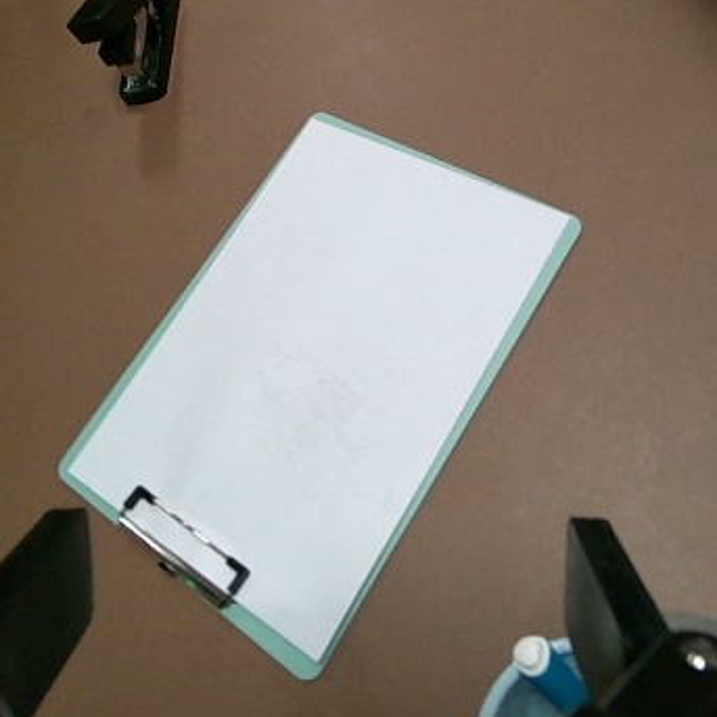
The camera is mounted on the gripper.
To be level with the blue marker located at [550, 672], the gripper must still advance 12.7 cm.
In the wrist camera view, aligning the jaws with the blue marker located at [550, 672] takes a move of 7.3 cm right and 11.9 cm down.
